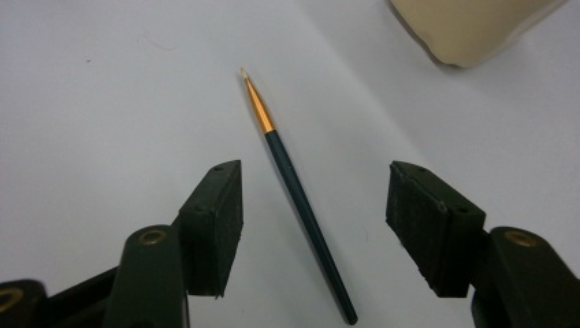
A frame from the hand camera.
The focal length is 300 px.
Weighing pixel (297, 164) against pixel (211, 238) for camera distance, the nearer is pixel (211, 238).
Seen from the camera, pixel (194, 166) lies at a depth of 16.2 cm.
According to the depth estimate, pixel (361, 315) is 15.1 cm from the camera.
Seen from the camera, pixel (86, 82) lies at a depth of 16.8 cm.
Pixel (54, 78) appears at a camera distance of 16.7 cm.
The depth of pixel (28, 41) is 17.1 cm.
